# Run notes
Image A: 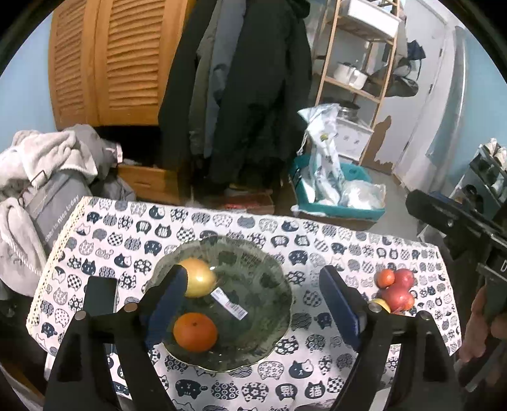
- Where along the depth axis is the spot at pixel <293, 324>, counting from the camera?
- It's roughly 29.0 centimetres from the lens.
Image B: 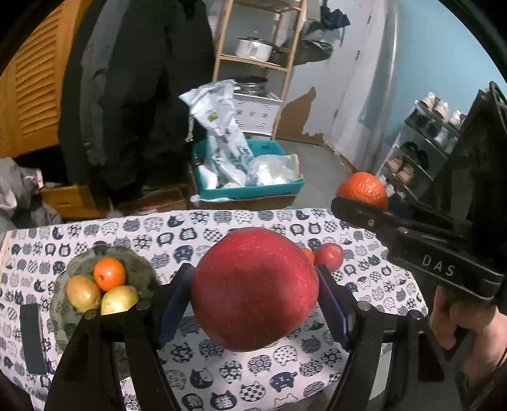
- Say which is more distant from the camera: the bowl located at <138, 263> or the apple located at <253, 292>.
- Farther: the bowl
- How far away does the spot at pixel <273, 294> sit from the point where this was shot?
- It's 7.2 centimetres away.
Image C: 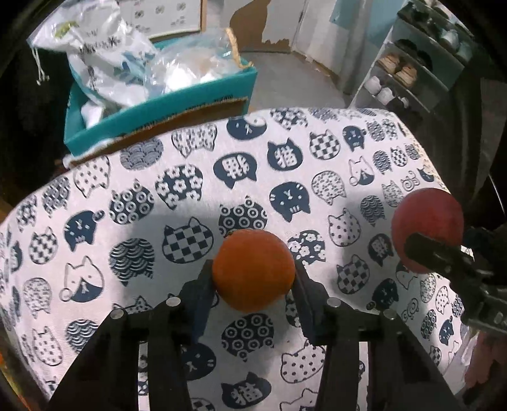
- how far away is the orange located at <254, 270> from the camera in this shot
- 9.0 centimetres.
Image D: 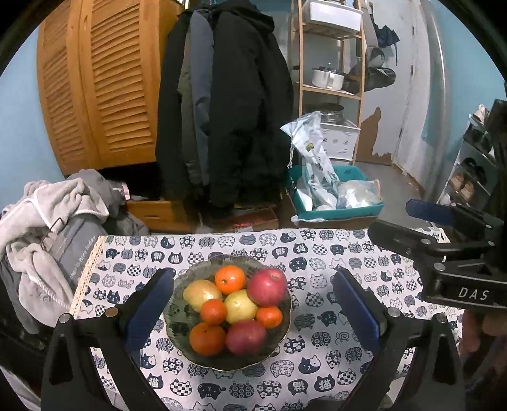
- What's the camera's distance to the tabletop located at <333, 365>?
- 23.6 centimetres, roughly.
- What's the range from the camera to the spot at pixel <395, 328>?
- 5.3 centimetres from the camera.
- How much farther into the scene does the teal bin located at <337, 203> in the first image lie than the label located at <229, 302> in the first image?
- Depth difference is 32.1 centimetres.
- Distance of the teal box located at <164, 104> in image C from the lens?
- The teal box located at <164, 104> in image C sits about 24.7 centimetres away.
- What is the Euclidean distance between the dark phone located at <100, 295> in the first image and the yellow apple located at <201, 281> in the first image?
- That's roughly 21.8 centimetres.
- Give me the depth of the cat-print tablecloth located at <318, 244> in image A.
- I'd estimate 42.9 centimetres.
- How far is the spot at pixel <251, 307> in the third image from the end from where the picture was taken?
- The camera is 7.0 centimetres from the spot at pixel <251, 307> in the third image from the end.
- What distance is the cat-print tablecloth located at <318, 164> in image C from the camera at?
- 20.0 centimetres.
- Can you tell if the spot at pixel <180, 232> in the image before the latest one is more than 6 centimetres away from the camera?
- Yes
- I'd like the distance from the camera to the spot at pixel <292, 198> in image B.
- The camera is 69.9 centimetres from the spot at pixel <292, 198> in image B.
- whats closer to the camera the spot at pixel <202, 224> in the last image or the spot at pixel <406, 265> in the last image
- It's the spot at pixel <406, 265> in the last image.
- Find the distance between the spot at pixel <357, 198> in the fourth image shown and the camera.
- Somewhere near 66.6 centimetres.
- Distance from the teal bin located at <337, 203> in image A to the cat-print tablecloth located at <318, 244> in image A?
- I get 27.7 centimetres.
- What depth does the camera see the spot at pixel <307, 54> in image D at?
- 80.0 centimetres or so.
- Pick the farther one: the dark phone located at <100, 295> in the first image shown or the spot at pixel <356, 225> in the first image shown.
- It's the spot at pixel <356, 225> in the first image shown.
